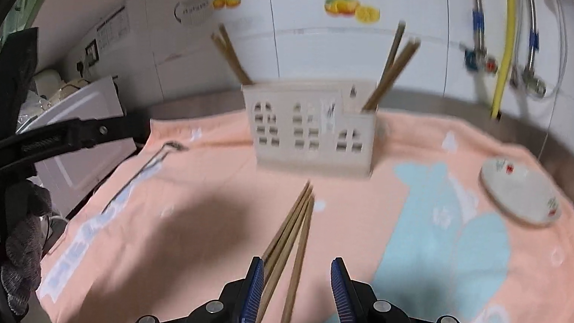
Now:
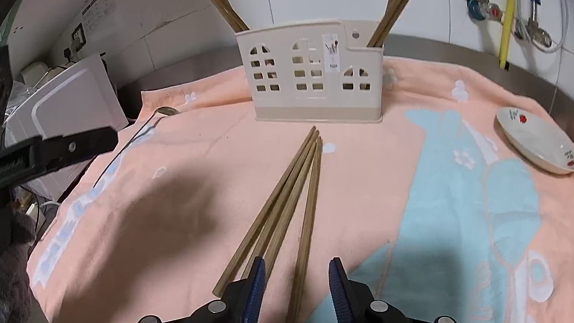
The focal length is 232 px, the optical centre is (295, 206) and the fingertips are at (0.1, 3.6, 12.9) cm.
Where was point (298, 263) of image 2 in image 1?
[286, 309]
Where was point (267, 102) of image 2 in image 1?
[267, 154]
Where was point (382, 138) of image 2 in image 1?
[369, 195]
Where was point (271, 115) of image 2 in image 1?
[271, 166]
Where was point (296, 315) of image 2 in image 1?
out of view
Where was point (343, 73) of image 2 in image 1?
[338, 134]
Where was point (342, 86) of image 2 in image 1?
[336, 145]
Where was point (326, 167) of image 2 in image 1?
[316, 224]
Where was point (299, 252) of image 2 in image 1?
[287, 300]
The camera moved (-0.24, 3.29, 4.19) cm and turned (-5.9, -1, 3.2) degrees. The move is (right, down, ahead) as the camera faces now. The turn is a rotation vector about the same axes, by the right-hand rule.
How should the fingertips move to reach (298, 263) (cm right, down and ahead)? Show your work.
Same point in image 1: (286, 309)
Lens distortion: too large to triangulate
Depth ≈ 16.6 cm
Right of the camera = (x - centre x) * depth / focal length = (298 - 295) * 16.6 / 232 = 0.2 cm
Down from the camera = (y - centre y) * depth / focal length = (263 - 206) * 16.6 / 232 = 4.1 cm
Offset = (right, down, depth) - fingertips = (0.2, 4.1, 16.6) - (0.1, 3.6, 12.9) = (0.1, 0.5, 3.7) cm
Between the fingers? no
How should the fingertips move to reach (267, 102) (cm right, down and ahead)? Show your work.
Same point in image 1: (267, 154)
Lens distortion: too large to triangulate
Depth ≈ 31.4 cm
Right of the camera ≈ -4.1 cm
Down from the camera ≈ -15.1 cm
Offset = (right, down, depth) - fingertips = (-4.1, -15.1, 31.4) - (0.1, 3.6, 12.9) = (-4.2, -18.7, 18.5) cm
Between the fingers? no
